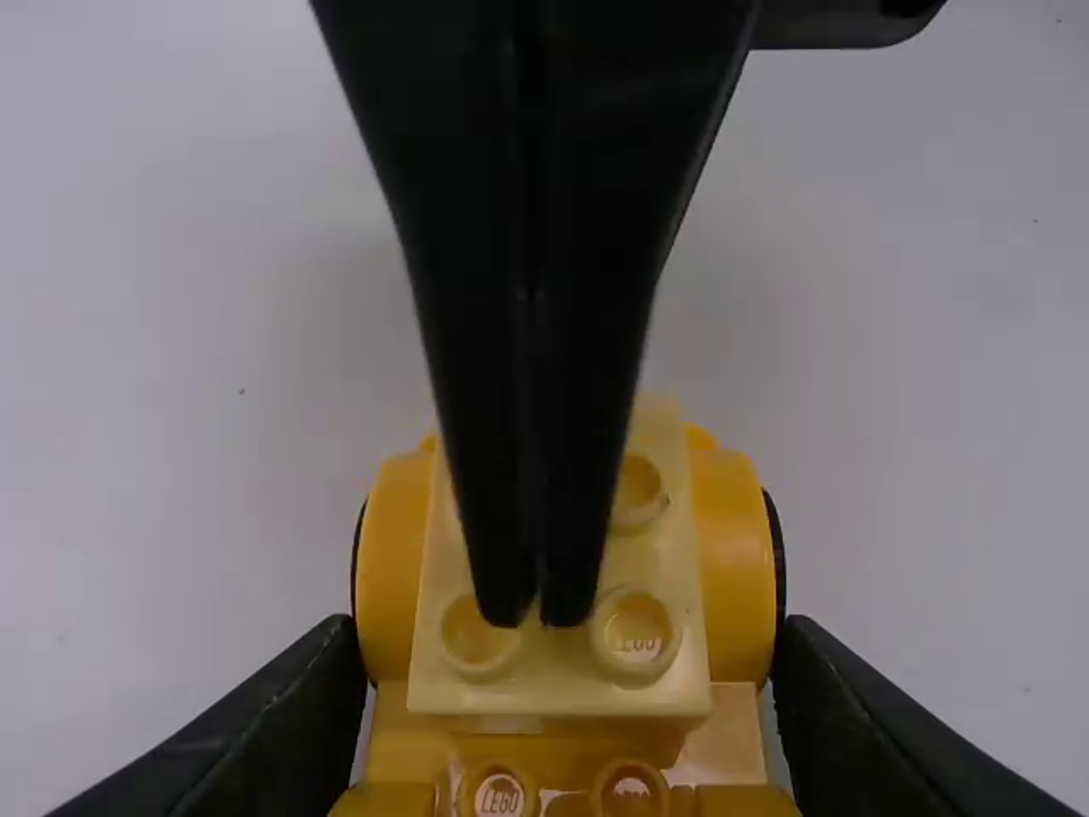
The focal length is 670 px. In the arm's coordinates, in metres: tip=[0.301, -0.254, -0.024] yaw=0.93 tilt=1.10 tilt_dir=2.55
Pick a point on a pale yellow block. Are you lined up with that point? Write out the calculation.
Pale yellow block: at (555, 685)
Going straight down, the gripper lands at: (562, 656)
Offset right in the image ≈ 0.002 m
Offset up in the image ≈ -0.009 m
Image right, in the arm's axes = (cos(yaw), sin(yaw)) = (cos(0.93), sin(0.93)) = (0.598, 0.802)
Image up, in the arm's axes = (-sin(yaw), cos(yaw)) = (-0.802, 0.598)
Move = offset right × image right + offset up × image up = 0.002 × (0.598, 0.802) + (-0.009) × (-0.802, 0.598) = (0.008, -0.004) m
Goal = tip + move = (0.301, -0.254) + (0.008, -0.004) = (0.309, -0.258) m
Length of the move = √(0.008² + (-0.004)²) = 0.009 m
Lined up (within 0.02 m)? 0.009 < 0.02, so yes
